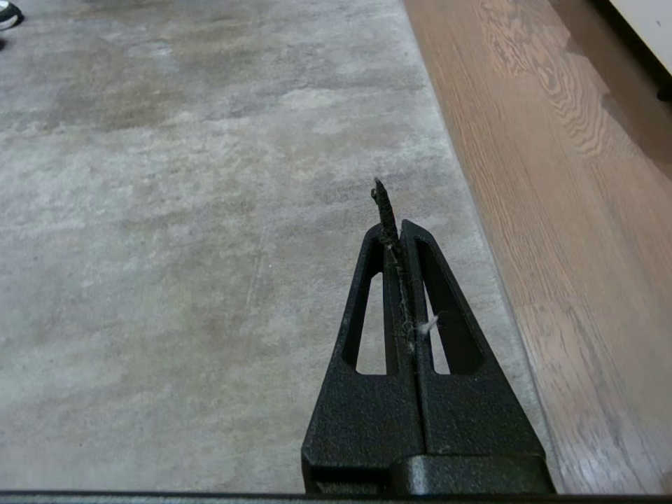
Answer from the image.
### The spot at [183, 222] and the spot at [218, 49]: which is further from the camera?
the spot at [218, 49]

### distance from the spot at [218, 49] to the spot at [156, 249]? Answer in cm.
around 67.2 cm

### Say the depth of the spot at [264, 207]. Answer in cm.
around 97.6 cm

